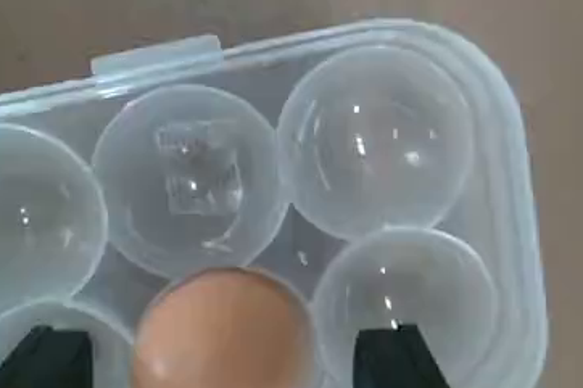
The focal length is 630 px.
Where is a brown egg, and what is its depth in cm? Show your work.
Location: (221, 364)
Edges: (132, 363), (311, 363)
Apparent span = 311 - 132 = 179 px
Actual span ≈ 4.5 cm
Depth = focal length · actual span / apparent span = 630 · 4.5 / 179 = 15.8 cm
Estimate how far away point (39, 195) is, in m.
0.165
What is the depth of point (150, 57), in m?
0.145
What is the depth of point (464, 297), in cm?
16.8
